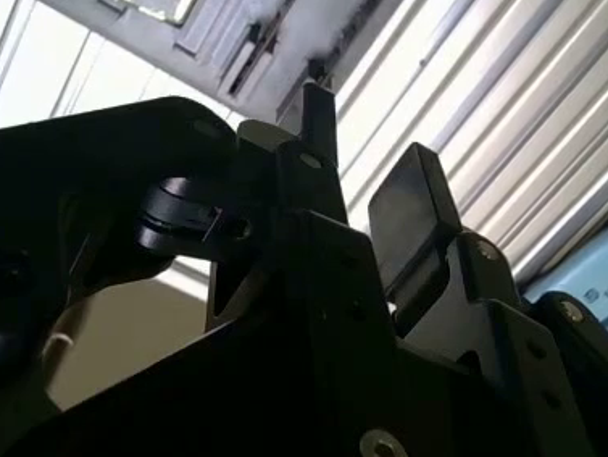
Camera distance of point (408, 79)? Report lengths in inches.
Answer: 13.8 inches
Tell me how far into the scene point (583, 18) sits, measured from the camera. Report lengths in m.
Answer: 0.328 meters
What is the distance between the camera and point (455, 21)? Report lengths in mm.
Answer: 331 millimeters
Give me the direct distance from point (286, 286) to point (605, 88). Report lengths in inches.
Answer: 12.9 inches
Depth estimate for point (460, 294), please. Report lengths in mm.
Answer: 108 millimeters
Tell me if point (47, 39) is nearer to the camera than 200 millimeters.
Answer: No
